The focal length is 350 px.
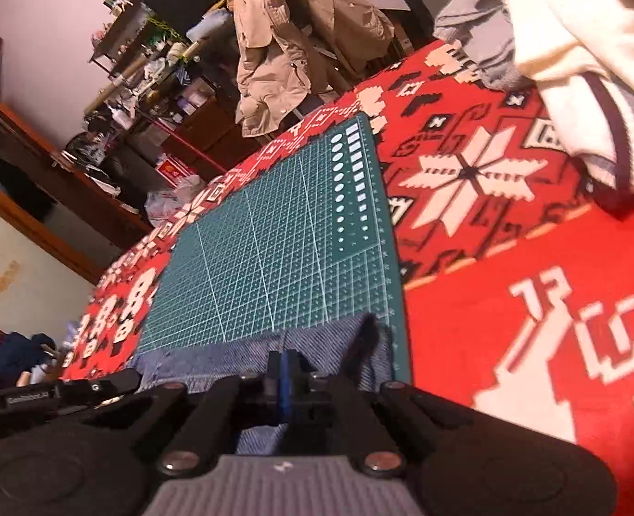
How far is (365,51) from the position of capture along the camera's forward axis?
94.0 centimetres

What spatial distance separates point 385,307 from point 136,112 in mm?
1996

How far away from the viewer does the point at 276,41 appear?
2.571ft

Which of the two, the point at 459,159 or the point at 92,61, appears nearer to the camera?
the point at 459,159

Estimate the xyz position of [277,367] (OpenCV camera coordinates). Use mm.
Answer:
(-13, 36, 109)

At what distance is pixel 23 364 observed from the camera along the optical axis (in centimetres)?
104.6

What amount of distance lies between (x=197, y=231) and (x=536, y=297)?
38.1cm

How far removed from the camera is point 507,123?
194 millimetres

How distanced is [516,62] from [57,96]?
9.065 ft

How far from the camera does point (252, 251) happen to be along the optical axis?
29.4 cm

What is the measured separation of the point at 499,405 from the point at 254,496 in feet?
0.343

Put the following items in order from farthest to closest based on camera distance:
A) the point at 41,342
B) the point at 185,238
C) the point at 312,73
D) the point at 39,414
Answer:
the point at 41,342 → the point at 312,73 → the point at 185,238 → the point at 39,414

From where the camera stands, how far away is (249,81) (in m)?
1.009

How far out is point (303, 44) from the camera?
806mm

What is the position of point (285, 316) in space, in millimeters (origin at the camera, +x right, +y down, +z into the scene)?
(-20, 37, 217)

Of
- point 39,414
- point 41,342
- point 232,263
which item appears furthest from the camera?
point 41,342

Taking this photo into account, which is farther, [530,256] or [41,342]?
[41,342]

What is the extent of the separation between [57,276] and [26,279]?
0.209 metres

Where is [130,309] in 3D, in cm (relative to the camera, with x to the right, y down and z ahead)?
(-25.4, 6.8, 41.9)

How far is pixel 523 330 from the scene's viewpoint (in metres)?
0.122

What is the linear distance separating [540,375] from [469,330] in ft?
0.128

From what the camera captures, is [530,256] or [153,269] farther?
[153,269]

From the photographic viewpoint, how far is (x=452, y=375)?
130mm
